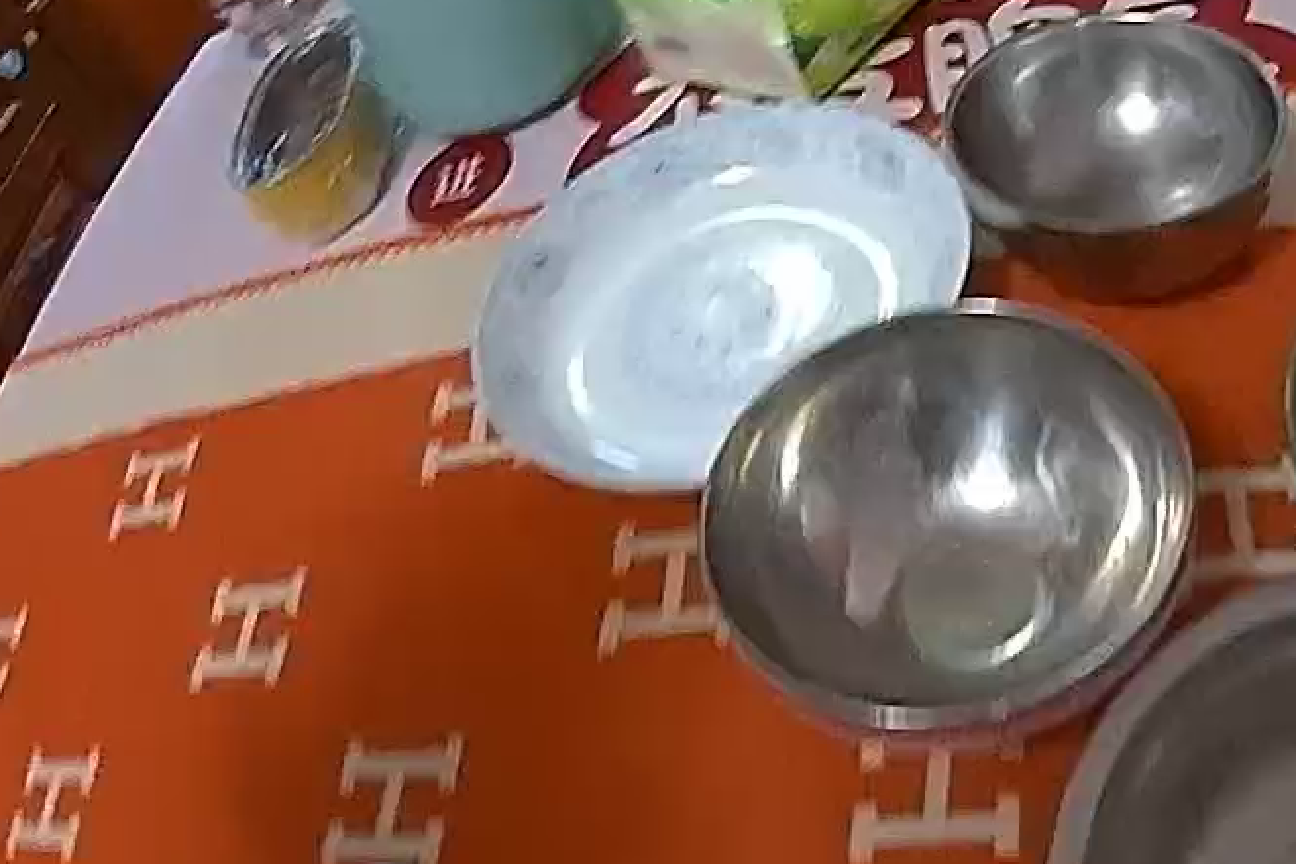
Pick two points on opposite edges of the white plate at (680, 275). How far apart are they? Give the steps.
Physical size ≈ 18.0 cm
Edge pixels: (497, 433), (909, 135)
Size in pixels = √((909 - 497)² + (433 - 135)²) = 508 px
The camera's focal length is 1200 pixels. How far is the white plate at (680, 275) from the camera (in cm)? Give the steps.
Depth = focal length · physical size / size in pixels = 1200 · 18.0 / 508 = 42.5 cm
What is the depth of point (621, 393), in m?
0.41
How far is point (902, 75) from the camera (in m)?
0.47
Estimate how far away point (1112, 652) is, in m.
0.26
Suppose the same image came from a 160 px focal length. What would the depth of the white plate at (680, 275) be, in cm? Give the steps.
Depth = focal length · physical size / size in pixels = 160 · 18.0 / 508 = 5.7 cm
